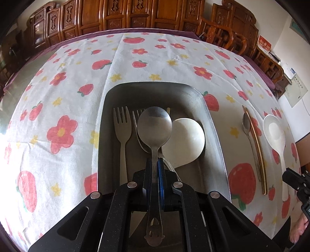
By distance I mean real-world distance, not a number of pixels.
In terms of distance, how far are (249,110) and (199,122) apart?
0.202m

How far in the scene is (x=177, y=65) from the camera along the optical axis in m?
0.266

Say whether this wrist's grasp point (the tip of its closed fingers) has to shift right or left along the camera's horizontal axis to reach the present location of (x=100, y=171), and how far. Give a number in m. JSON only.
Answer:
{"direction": "left", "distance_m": 0.047}

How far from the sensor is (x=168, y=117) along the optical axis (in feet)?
0.464

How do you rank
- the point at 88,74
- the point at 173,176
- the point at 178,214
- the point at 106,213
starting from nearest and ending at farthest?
1. the point at 106,213
2. the point at 173,176
3. the point at 178,214
4. the point at 88,74

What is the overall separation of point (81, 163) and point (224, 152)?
0.218 metres

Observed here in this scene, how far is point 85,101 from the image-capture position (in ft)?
0.612

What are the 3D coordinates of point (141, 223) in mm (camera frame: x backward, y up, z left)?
(-112, -110, 15)

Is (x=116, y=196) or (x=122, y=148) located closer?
(x=116, y=196)

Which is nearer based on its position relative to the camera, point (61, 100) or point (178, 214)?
point (178, 214)

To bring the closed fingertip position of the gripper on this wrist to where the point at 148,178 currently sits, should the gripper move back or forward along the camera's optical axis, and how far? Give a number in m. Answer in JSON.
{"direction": "back", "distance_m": 0.043}

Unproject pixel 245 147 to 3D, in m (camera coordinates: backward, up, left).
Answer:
(-0.178, -0.031, -0.175)

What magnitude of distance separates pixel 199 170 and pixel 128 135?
0.360ft

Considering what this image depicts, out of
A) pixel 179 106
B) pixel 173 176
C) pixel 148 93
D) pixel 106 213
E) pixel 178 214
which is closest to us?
pixel 106 213

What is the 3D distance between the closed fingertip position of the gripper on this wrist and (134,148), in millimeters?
39

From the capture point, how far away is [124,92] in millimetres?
144

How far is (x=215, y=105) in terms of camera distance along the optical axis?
0.705 feet

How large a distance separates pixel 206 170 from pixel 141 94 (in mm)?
132

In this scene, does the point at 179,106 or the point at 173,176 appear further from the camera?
the point at 179,106

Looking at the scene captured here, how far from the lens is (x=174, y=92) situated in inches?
6.22

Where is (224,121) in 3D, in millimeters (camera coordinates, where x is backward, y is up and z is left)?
(-200, 21, -134)

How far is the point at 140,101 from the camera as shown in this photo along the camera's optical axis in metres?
0.162

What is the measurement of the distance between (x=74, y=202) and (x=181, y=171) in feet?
0.502

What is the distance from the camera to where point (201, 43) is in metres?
0.410

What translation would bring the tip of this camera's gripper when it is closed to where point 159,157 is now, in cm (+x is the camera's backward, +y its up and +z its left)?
(-0.2, 0.5, -0.5)

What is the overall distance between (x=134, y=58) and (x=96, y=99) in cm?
16.2

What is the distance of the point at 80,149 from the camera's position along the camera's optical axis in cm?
14.7
